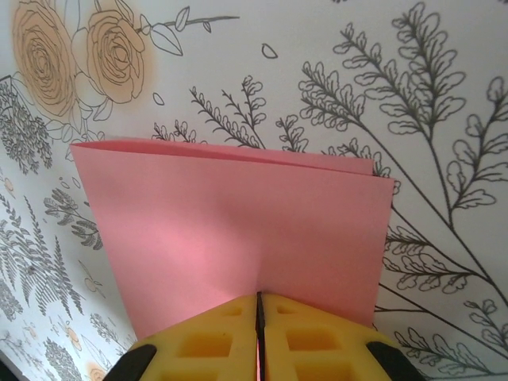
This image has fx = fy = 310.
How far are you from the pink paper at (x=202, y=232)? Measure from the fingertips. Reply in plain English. Straight-line range from the fingertips to the pink paper at (x=202, y=232): 1.1 inches.
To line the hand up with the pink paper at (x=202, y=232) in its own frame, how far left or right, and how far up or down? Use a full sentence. In the gripper's own frame, pointing the fingers straight at the pink paper at (x=202, y=232) calls for a shift of 0.7 inches to the left and 0.8 inches up.
